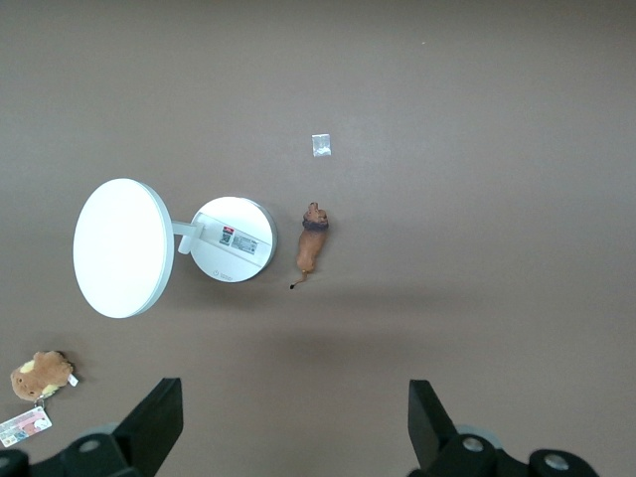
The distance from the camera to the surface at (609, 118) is 51cm.
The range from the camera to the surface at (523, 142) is 52cm.
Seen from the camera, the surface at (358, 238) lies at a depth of 54cm.
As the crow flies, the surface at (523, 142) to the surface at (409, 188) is 16cm.
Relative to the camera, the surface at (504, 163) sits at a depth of 52cm.
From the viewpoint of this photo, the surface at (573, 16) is 50cm away.
